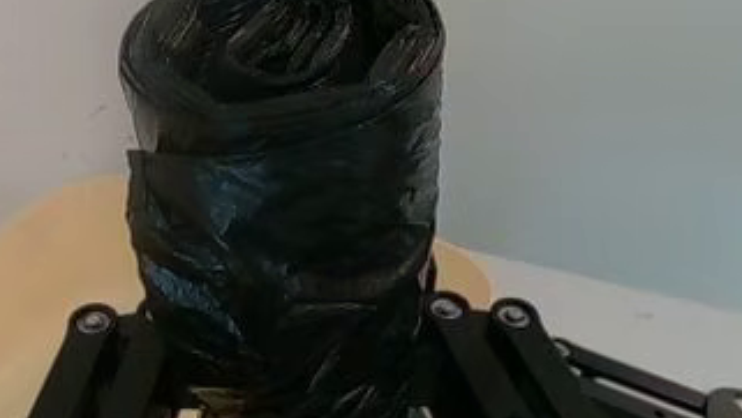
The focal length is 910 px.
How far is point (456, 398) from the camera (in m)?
0.15
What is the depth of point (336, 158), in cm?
12.2
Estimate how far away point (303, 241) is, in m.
0.13
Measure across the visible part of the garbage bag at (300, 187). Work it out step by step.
Real size ≈ 4.6 cm
Opposite edges: (130, 187), (435, 187)
Size in the image = 435 - 130 = 305 px
